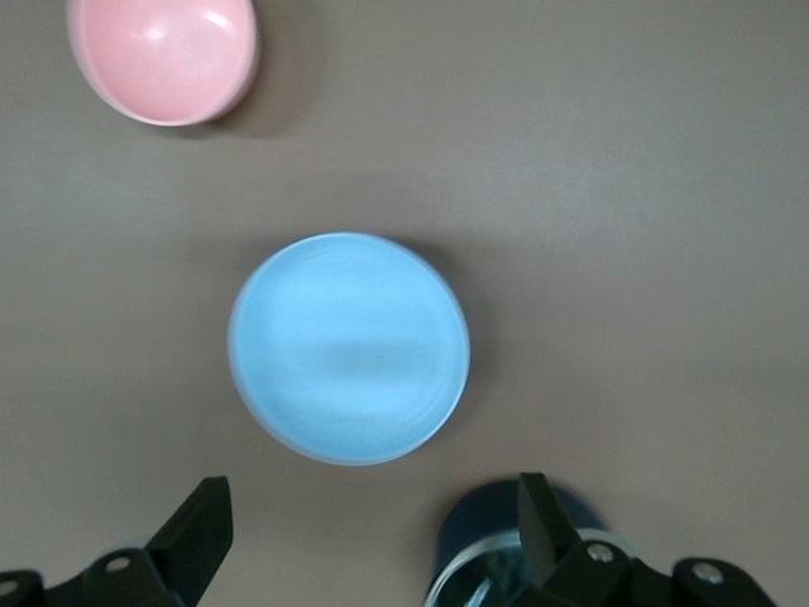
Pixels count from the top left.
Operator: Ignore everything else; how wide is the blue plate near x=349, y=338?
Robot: 20.3 cm
